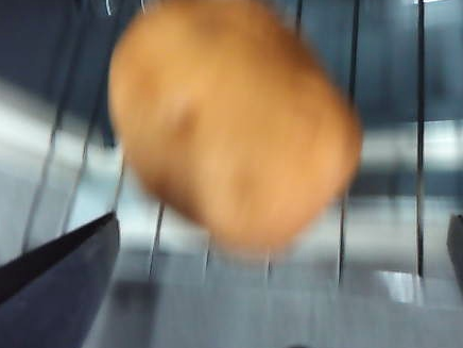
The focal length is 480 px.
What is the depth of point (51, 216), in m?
0.30
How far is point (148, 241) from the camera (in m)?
0.27
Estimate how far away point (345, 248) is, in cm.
22.5
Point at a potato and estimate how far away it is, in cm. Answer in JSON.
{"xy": [233, 118], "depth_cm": 10.2}
